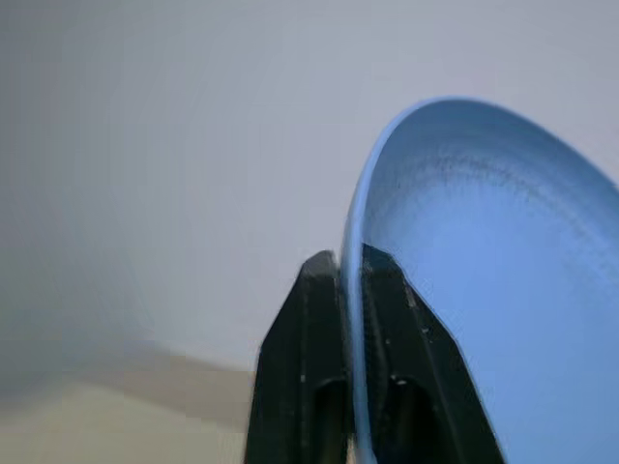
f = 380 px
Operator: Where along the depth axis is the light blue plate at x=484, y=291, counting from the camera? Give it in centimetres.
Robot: It's 14.9 cm away.
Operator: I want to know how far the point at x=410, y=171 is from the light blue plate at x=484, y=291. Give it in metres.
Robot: My estimate is 0.056 m.
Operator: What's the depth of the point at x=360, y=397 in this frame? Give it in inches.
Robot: Estimated at 2.6 in.
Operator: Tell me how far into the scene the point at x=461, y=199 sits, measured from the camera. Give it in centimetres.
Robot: Maybe 15.7 cm.
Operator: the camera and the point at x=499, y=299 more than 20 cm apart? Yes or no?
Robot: No
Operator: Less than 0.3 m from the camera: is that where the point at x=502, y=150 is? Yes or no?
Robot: Yes
